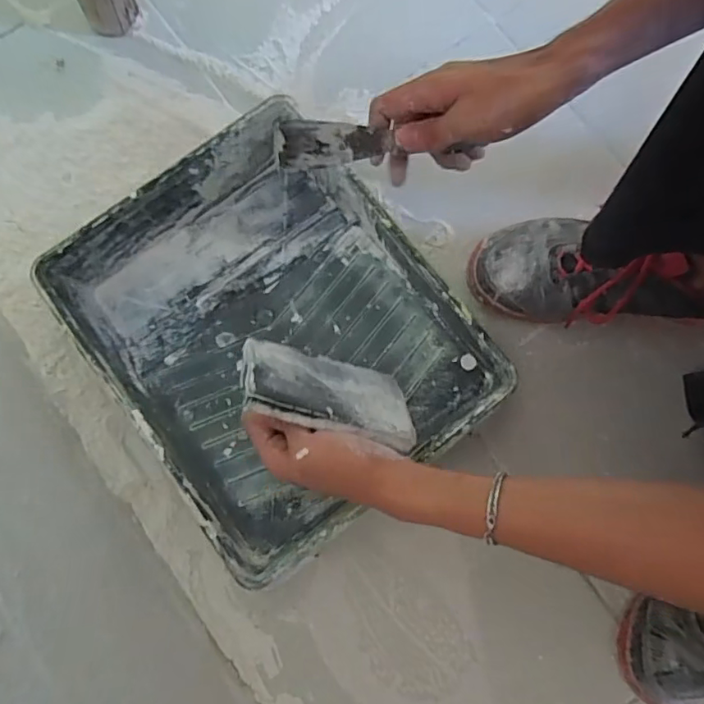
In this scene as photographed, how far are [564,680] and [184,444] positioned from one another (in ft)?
1.324

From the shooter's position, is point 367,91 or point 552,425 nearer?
point 552,425

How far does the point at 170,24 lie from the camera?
2.003ft

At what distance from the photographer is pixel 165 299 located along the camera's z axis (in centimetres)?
52.3

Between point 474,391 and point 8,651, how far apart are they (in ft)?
1.198

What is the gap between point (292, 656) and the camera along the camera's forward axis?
0.466m

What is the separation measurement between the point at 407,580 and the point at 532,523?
205 millimetres

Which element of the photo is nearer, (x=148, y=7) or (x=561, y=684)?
(x=561, y=684)

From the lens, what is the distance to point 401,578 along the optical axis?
479 mm

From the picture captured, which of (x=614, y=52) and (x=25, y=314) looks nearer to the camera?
(x=614, y=52)

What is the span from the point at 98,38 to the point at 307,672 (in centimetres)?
67.9

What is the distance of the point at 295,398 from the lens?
360 millimetres

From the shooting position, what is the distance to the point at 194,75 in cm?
57.8

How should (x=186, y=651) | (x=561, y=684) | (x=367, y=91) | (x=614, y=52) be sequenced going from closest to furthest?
(x=614, y=52)
(x=186, y=651)
(x=561, y=684)
(x=367, y=91)

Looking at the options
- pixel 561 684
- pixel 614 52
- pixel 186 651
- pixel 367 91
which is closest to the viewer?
pixel 614 52

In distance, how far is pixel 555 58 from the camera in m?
0.349

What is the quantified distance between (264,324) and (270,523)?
17.5cm

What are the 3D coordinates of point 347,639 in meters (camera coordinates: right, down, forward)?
(-0.004, 0.252, 0.469)

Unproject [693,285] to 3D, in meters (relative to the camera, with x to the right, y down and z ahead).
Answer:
(0.282, -0.055, 0.442)

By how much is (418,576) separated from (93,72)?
2.014 feet

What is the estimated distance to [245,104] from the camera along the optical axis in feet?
1.884

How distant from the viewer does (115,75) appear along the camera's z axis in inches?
22.55

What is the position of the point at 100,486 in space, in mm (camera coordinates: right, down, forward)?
(-221, 118, 469)
